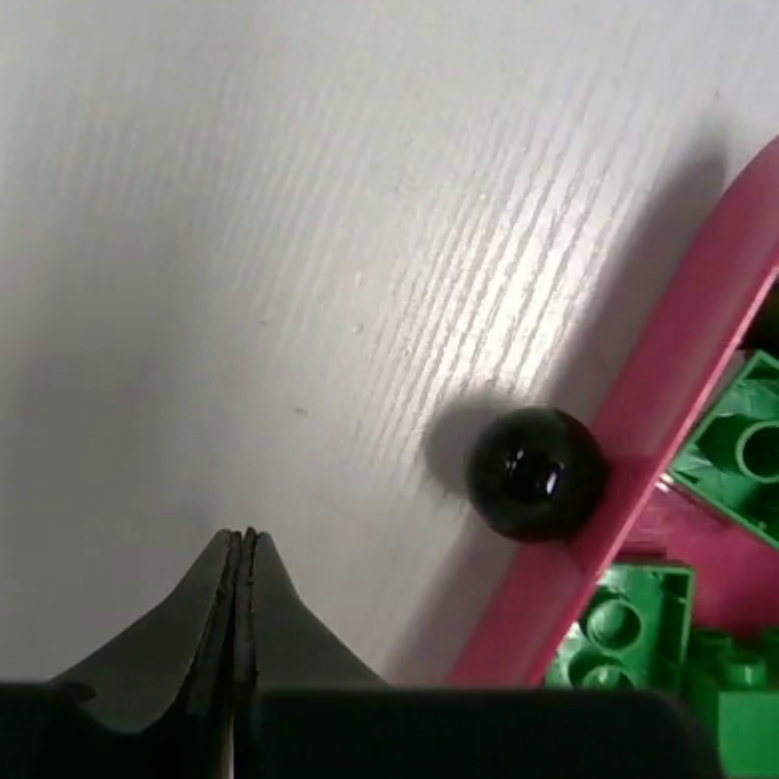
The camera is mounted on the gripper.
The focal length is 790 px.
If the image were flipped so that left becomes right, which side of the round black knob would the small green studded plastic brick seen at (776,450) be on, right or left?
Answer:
Left.
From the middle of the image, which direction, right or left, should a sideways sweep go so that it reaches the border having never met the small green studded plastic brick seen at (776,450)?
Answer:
Left.
